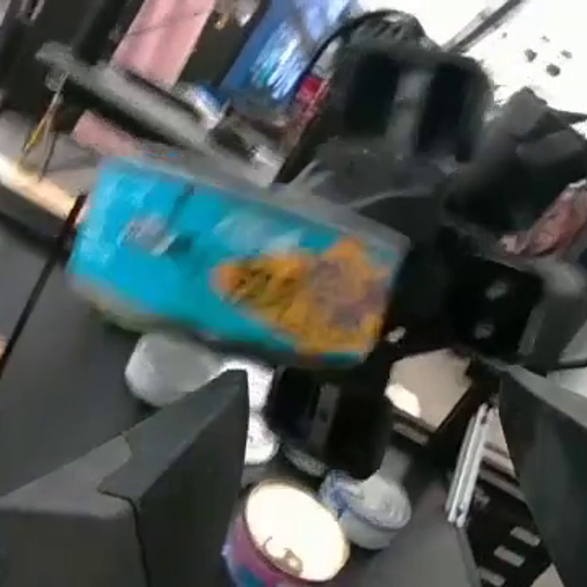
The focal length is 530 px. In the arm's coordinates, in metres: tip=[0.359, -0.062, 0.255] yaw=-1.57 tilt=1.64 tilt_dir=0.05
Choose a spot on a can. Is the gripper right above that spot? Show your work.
Can: at (230, 268)
Spot straight below the gripper: below the image
Offset right in the image: about -0.039 m
Offset up in the image: about 0.011 m
Image right, in the arm's axes = (cos(yaw), sin(yaw)) = (cos(-1.57), sin(-1.57)) = (0.001, -1.000)
Image up, in the arm's axes = (-sin(yaw), cos(yaw)) = (1.000, 0.001)
Move = offset right * image right + offset up * image up = -0.039 * (0.001, -1.000) + 0.011 * (1.000, 0.001) = (0.011, 0.039) m
New position = tip + move = (0.359, -0.062) + (0.011, 0.039) = (0.370, -0.023) m
Distance to move = sqrt(0.011^2 + 0.039^2) = 0.041 m
Lined up (within 0.02 m)? 0.041 >= 0.02, so no
